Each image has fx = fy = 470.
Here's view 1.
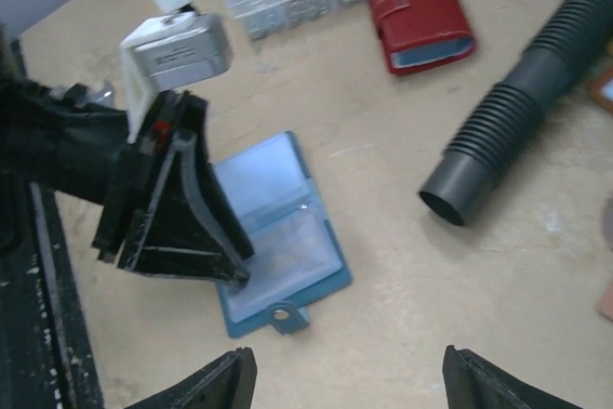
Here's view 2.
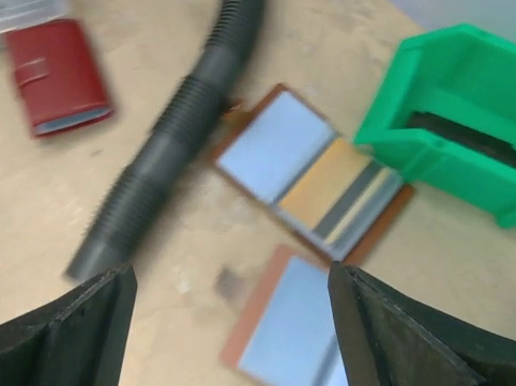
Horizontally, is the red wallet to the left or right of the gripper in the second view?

left

